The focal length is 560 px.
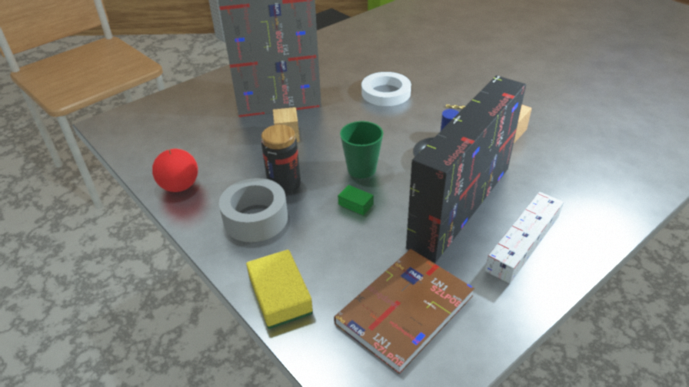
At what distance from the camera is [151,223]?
6.991 ft

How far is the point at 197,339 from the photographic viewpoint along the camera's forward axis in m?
1.73

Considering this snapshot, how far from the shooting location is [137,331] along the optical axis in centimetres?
176.2

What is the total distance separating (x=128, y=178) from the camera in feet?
3.62

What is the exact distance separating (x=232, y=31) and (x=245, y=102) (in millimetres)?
169

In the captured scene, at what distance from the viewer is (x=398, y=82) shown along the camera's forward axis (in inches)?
52.36

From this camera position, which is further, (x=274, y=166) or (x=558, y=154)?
(x=558, y=154)

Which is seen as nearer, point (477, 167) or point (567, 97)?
point (477, 167)

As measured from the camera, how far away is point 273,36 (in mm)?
1152

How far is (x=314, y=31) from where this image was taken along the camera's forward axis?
1163 millimetres

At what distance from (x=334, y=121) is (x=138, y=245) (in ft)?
3.76

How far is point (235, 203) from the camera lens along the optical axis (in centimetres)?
100.3

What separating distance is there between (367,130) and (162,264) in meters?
1.18

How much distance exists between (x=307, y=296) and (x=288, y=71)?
0.57 metres

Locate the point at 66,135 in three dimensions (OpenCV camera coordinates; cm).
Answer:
(-98.1, -20.5, 196.9)

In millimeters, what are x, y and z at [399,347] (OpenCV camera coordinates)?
(77, 215, 778)

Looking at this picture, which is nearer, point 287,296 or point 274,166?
point 287,296
